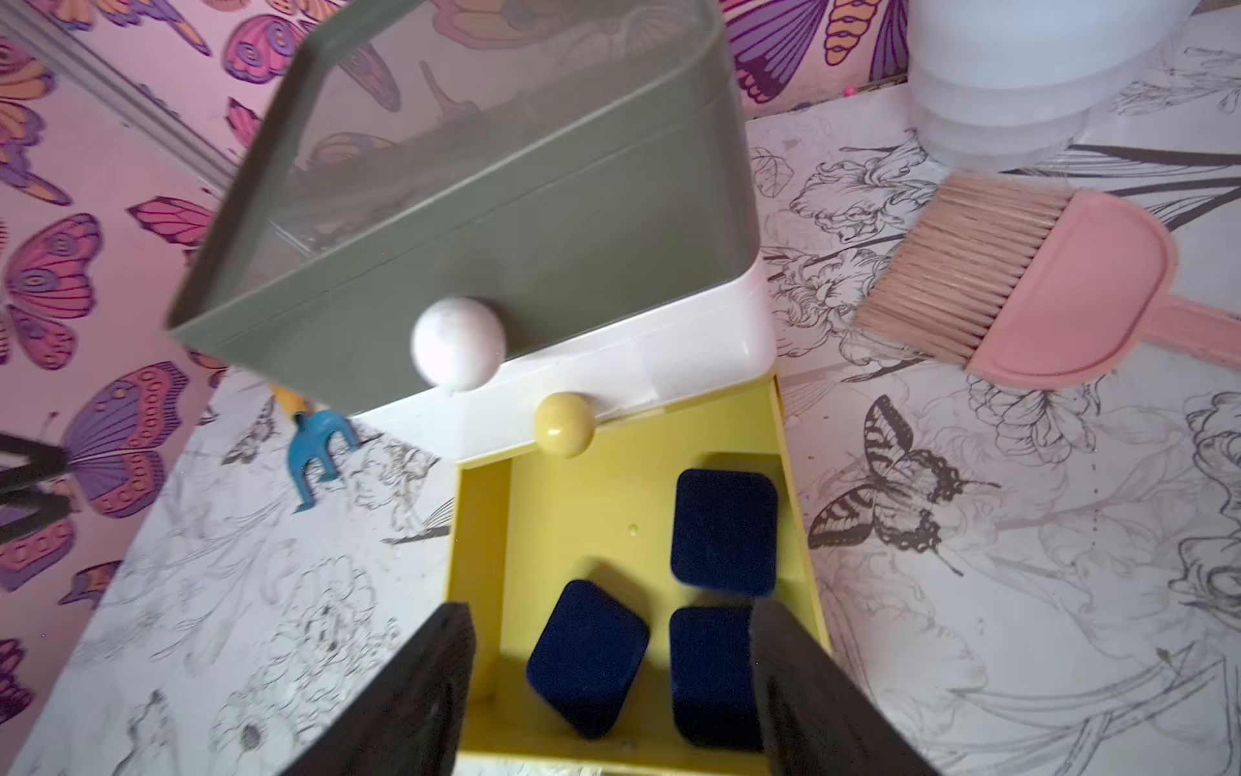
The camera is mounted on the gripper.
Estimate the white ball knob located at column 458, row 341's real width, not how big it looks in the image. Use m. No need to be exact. Around 0.03 m
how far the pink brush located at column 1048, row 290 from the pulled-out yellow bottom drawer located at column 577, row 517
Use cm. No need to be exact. Around 30 cm
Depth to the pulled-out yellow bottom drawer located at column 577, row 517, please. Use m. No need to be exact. Around 0.30 m
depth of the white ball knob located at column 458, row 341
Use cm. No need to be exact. Around 13 cm
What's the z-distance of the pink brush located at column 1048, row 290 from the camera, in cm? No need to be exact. Around 23 cm
